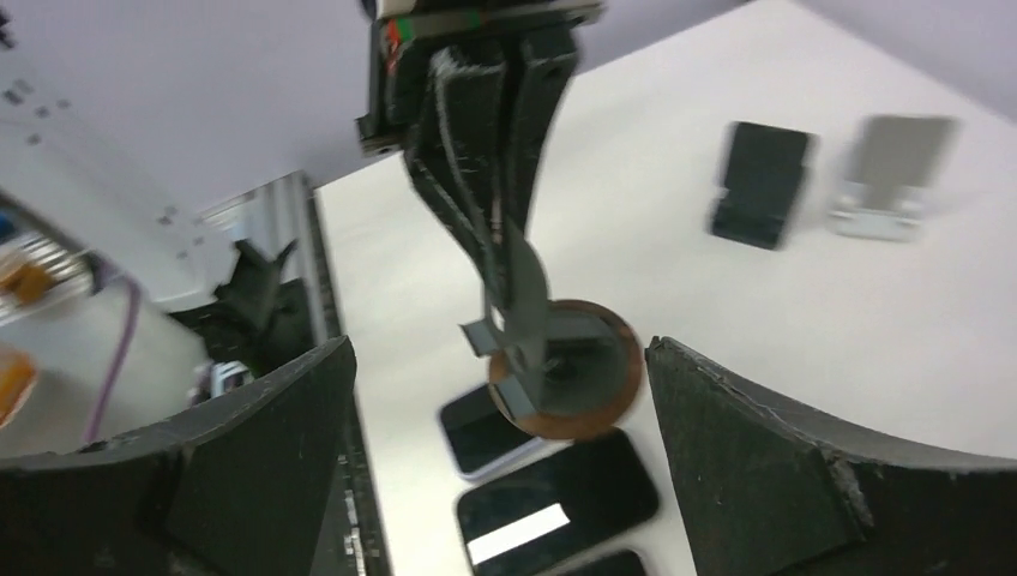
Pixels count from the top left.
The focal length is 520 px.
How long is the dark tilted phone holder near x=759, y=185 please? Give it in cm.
11.0
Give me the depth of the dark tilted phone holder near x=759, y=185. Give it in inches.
18.5
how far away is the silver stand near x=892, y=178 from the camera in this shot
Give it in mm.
446
